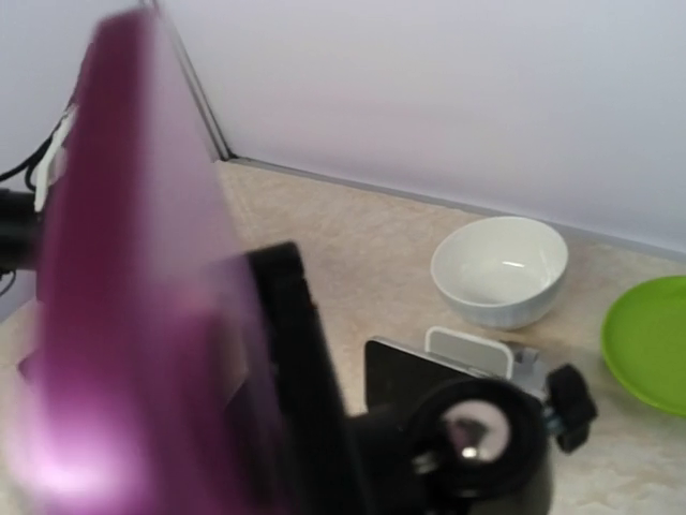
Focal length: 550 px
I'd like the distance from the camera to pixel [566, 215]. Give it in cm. 58.4 cm
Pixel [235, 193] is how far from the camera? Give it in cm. 85.0 cm
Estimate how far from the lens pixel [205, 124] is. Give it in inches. 38.2 in
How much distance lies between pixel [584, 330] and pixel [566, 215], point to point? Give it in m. 0.178 m
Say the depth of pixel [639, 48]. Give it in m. 0.416 m
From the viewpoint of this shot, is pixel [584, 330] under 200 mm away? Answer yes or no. no
